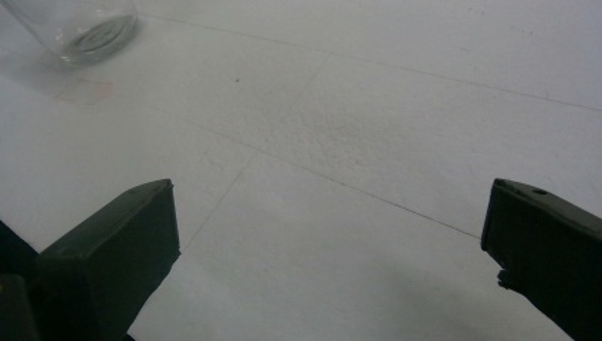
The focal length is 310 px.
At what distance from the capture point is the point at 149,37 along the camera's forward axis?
10.84 inches

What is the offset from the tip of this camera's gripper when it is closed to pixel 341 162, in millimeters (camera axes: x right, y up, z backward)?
(14, 11, -59)

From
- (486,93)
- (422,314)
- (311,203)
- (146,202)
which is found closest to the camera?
(146,202)

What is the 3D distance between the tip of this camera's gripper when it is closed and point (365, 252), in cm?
4.9

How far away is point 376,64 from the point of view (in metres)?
0.209

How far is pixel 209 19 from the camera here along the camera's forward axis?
10.85 inches

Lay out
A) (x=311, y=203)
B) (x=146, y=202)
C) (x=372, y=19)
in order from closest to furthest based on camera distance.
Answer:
(x=146, y=202) < (x=311, y=203) < (x=372, y=19)

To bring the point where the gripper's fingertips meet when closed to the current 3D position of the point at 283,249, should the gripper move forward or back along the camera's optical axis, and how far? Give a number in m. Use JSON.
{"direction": "forward", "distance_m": 0.038}

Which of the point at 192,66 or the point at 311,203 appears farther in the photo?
the point at 192,66

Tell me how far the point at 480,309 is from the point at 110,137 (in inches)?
9.34

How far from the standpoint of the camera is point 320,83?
20.8cm

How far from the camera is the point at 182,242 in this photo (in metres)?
0.161

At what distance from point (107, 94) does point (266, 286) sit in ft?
0.660

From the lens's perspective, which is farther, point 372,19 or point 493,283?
point 372,19

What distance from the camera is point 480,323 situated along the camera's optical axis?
12.2cm

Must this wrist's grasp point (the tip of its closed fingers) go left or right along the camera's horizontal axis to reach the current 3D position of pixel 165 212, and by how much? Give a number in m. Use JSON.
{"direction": "left", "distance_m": 0.045}

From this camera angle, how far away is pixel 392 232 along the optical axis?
14.7 cm

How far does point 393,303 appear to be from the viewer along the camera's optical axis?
5.13 inches

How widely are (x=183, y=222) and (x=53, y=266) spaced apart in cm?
11.6

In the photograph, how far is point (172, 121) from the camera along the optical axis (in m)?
0.211

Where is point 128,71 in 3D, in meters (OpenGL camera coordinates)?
(-0.141, 0.081, -0.251)

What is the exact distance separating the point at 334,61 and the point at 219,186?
11.8 cm

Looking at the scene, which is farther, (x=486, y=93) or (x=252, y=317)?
(x=486, y=93)

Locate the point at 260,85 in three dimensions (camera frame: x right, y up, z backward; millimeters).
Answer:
(-28, 59, -215)

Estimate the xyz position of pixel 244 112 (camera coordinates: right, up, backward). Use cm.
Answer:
(-3.7, 3.8, -20.4)

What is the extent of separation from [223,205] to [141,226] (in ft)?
0.321

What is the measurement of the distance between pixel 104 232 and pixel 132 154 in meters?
0.156
